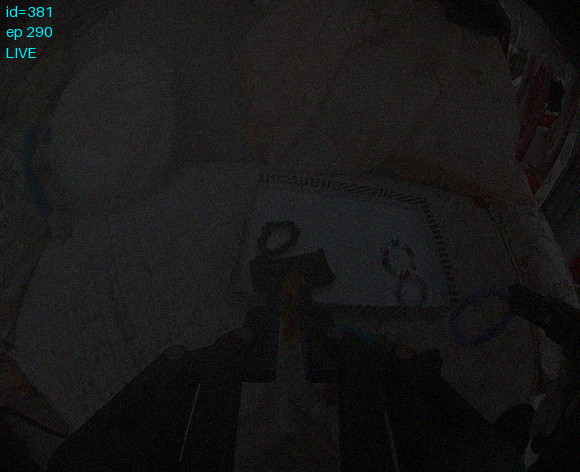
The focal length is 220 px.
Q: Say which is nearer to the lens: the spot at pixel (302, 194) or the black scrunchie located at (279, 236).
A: black scrunchie located at (279, 236)
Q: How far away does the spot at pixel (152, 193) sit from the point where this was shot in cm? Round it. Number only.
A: 41
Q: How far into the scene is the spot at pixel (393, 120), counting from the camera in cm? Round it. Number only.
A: 36
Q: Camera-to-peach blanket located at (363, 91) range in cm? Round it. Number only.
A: 35
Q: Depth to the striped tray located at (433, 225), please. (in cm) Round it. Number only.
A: 35
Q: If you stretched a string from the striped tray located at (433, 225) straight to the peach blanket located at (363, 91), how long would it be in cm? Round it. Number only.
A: 29
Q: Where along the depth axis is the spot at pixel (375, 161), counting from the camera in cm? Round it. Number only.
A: 43
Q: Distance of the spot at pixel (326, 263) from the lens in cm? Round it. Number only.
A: 30
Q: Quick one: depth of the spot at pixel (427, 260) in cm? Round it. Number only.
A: 33
